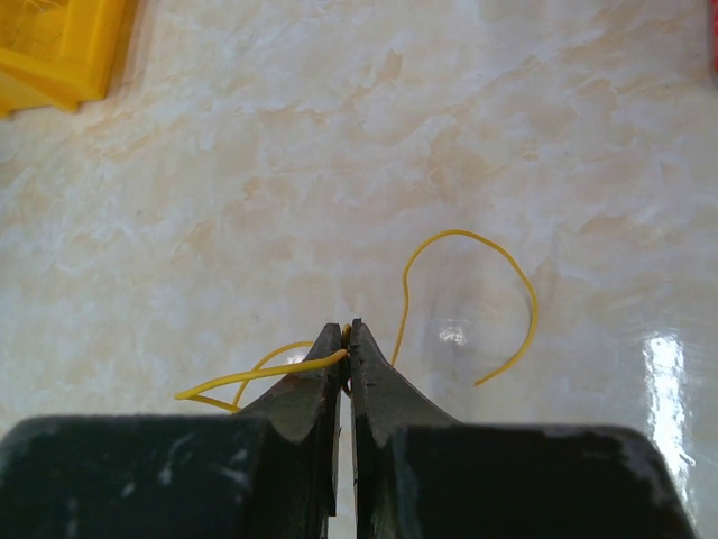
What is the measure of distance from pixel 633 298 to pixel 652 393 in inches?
1.61

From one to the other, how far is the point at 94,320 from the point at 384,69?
0.859 feet

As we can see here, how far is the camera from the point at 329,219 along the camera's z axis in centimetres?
25.6

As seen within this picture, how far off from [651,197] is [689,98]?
4.9 centimetres

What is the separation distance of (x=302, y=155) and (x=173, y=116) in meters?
0.119

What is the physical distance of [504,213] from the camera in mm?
220

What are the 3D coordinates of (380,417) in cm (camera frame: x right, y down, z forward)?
(0.4, 2.4, 7.4)

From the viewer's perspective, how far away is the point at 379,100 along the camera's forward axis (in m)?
0.258

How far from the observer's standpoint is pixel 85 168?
1.132 ft

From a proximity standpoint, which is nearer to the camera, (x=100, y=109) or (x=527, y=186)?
(x=527, y=186)

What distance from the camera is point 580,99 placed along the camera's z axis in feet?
0.708

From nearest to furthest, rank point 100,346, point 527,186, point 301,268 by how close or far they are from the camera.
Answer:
point 527,186, point 301,268, point 100,346

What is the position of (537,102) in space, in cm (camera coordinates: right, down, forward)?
(9.2, -8.7, 22.3)

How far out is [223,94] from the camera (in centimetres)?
30.4

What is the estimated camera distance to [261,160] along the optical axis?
28.2 cm

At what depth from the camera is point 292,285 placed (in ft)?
0.845

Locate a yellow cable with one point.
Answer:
(454, 233)

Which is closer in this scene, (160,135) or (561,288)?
(561,288)
